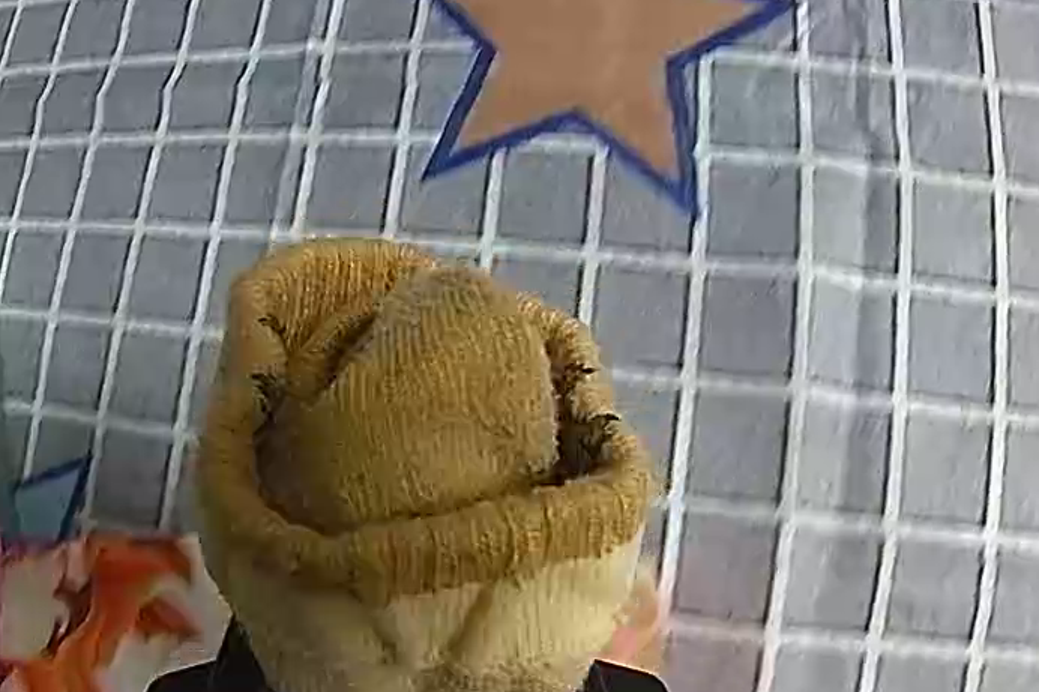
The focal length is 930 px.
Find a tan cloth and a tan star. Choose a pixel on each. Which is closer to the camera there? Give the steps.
Tan cloth: pixel (425, 485), depth ≈ 7.8 cm
Tan star: pixel (592, 38), depth ≈ 34.0 cm
Comparison: 7.8 < 34.0
Closer: tan cloth
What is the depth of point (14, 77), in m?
0.429
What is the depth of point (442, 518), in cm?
7.7
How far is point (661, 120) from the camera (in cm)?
32.5
